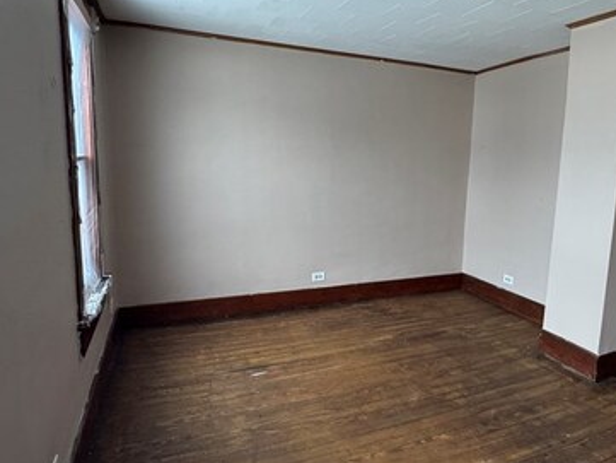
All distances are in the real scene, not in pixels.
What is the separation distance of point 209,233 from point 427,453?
2.45 m

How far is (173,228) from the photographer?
12.4ft

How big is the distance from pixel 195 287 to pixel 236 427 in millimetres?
1648

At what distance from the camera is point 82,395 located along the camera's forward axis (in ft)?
7.76

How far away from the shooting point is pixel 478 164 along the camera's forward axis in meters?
4.45

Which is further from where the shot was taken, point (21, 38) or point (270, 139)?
point (270, 139)

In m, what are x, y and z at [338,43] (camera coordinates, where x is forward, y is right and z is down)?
(3.66, 0.28, -1.55)

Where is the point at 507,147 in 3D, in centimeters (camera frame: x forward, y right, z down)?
(403, 192, -80)

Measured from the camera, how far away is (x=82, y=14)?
2601mm

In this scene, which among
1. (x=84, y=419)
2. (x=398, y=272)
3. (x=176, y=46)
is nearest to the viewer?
(x=84, y=419)

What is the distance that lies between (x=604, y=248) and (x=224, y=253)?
114 inches

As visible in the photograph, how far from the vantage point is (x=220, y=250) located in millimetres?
3920

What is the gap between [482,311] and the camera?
4.07 metres

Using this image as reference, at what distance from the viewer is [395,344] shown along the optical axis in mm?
3399

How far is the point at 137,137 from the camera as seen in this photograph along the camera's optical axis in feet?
11.8

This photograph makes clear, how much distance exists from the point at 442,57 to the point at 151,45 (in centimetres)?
242

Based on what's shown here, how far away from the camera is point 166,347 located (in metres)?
3.44

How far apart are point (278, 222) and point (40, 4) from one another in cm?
250

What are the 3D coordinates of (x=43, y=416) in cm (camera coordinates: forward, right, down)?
(167, -87, 62)

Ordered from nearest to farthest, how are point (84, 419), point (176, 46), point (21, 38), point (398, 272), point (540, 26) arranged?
point (21, 38) < point (84, 419) < point (540, 26) < point (176, 46) < point (398, 272)

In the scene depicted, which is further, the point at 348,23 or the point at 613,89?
the point at 348,23

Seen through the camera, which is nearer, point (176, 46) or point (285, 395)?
point (285, 395)

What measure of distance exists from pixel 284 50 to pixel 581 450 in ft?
11.5
